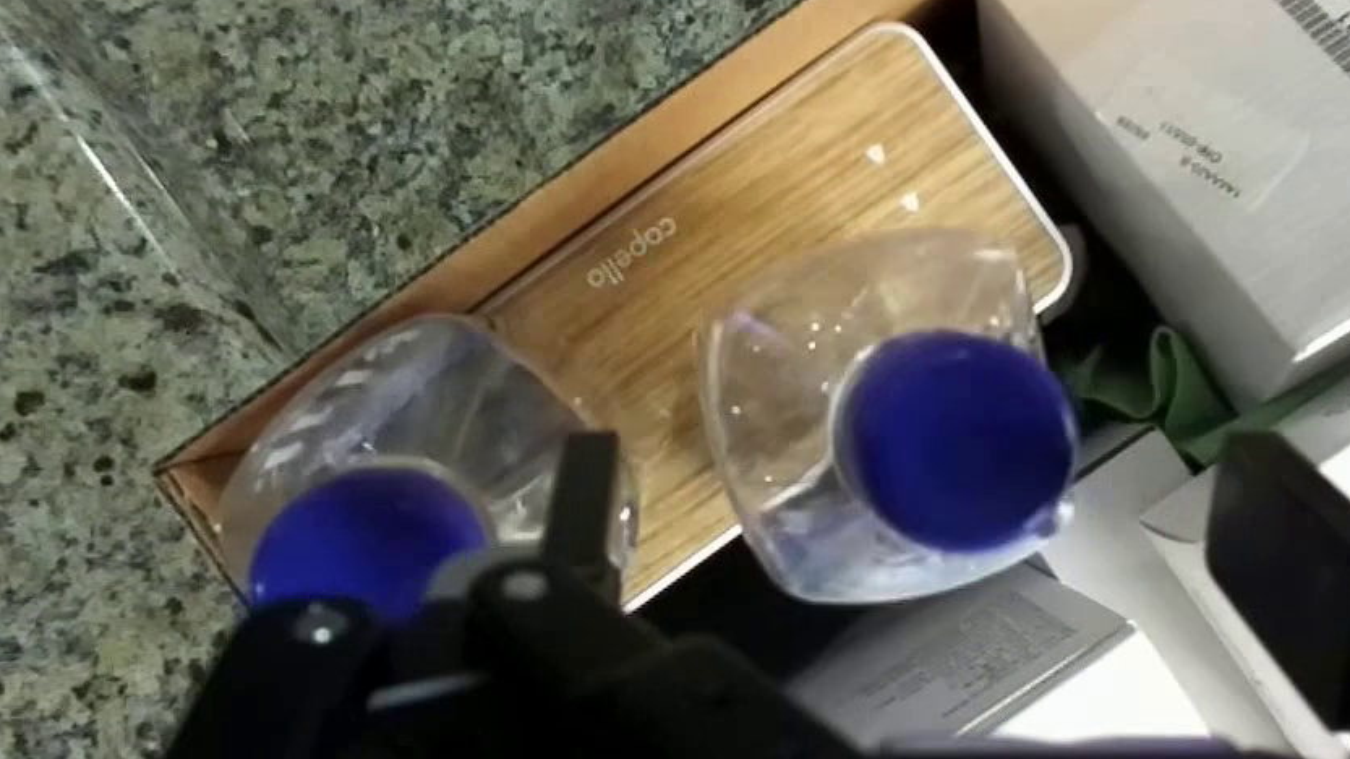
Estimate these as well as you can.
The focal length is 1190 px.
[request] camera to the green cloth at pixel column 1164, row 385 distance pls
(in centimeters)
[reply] About 36.0 centimeters
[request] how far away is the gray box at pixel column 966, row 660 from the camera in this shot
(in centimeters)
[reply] About 32.7 centimeters
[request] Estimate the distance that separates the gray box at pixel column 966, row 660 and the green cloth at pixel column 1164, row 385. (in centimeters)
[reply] About 10.7 centimeters
